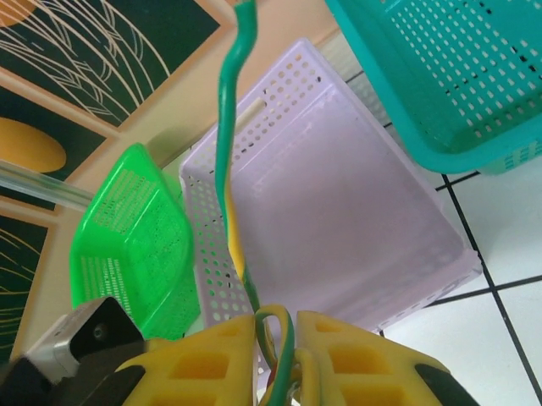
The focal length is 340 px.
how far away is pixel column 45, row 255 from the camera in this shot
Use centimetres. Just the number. 74.7
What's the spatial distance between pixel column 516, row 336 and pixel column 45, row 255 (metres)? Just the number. 0.853
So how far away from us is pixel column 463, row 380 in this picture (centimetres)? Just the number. 25.5
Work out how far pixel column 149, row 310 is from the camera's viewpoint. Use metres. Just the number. 0.565
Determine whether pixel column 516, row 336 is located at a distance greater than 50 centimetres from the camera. No
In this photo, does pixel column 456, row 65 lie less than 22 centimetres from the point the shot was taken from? No
